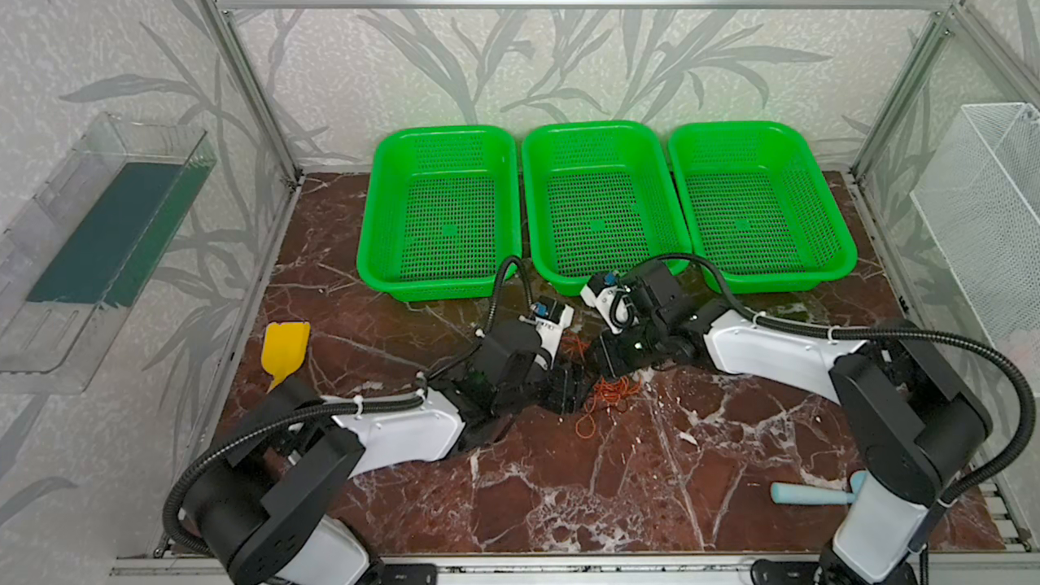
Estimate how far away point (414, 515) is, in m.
0.820
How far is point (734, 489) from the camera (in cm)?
84.2
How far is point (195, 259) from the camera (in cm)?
96.4
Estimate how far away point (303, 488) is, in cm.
44.5
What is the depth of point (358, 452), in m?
0.467
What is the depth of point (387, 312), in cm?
103.2
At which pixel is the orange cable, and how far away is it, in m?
(634, 405), 0.920 m
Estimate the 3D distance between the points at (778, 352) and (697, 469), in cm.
34.8
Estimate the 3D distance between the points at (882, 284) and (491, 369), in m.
0.762
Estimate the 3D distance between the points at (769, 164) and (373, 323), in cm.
81.8
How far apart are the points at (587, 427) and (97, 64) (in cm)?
81.7
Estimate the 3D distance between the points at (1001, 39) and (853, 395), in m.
0.722
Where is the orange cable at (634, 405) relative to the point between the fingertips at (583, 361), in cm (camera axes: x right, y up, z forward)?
7.8, -6.9, 0.7
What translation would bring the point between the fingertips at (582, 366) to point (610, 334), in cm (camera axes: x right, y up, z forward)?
3.7, 5.7, -5.5
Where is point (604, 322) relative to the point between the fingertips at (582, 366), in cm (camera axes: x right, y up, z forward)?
2.9, 7.2, -4.3
